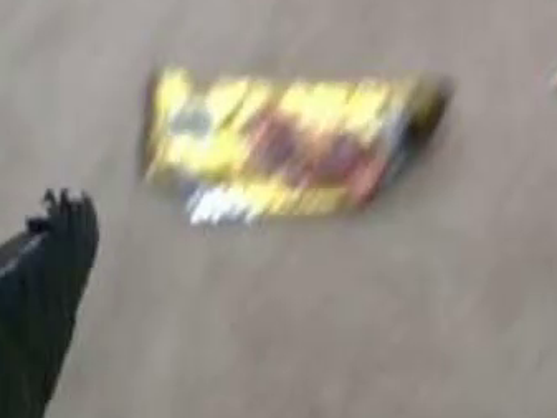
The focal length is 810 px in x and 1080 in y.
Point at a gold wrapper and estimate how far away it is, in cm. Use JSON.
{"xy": [248, 147], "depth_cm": 52.3}
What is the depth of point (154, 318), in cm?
46.7
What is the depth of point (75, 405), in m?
0.436
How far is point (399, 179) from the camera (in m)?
0.521
